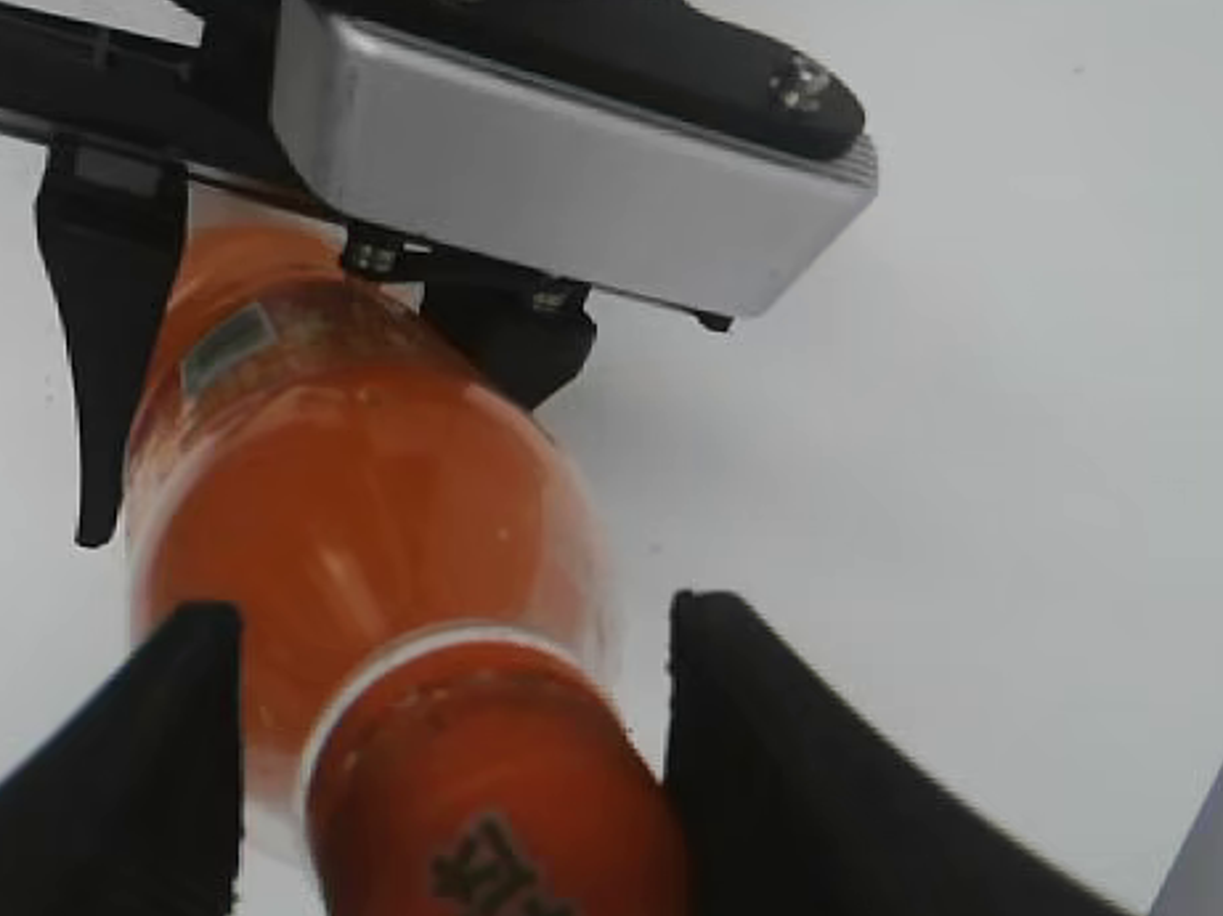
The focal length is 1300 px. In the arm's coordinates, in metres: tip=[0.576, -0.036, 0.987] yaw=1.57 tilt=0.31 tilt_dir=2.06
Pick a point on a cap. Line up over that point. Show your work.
Cap: at (513, 885)
Where the gripper would land: (463, 695)
Gap right in the image ≈ -0.007 m (measured in the arm's xy plane; from this camera angle, the point appears right of the landing spot)
Gap up in the image ≈ 0.004 m
Image right, in the arm's axes = (cos(yaw), sin(yaw)) = (cos(1.57), sin(1.57)) = (0.001, 1.000)
Image up, in the arm's axes = (-sin(yaw), cos(yaw)) = (-1.000, 0.001)
Move = gap right · image right + gap up · image up = -0.007 · (0.001, 1.000) + 0.004 · (-1.000, 0.001) = (-0.004, -0.007) m
Target = tip + move = (0.576, -0.036) + (-0.004, -0.007) = (0.572, -0.043) m
Distance to move = √((-0.004)² + (-0.007)²) = 0.008 m
Lined up before moving (within 0.02 m)? 0.008 < 0.02, so yes
